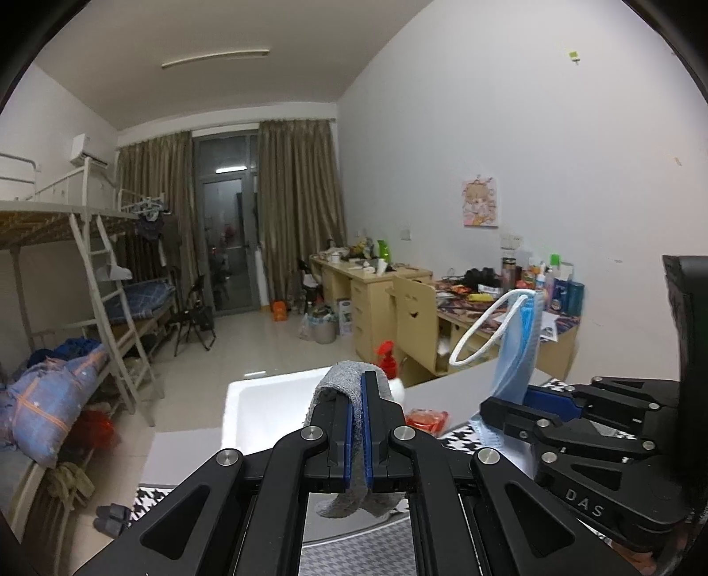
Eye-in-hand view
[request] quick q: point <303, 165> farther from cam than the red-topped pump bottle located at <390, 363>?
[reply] yes
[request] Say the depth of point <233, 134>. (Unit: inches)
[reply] I'd estimate 118 in.
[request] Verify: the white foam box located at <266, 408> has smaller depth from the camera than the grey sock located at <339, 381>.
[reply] no
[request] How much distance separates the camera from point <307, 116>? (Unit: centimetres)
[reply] Close to 321 cm.
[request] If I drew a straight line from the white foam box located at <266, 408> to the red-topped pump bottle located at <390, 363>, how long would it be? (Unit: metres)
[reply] It's about 0.19 m.
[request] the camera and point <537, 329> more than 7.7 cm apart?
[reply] yes
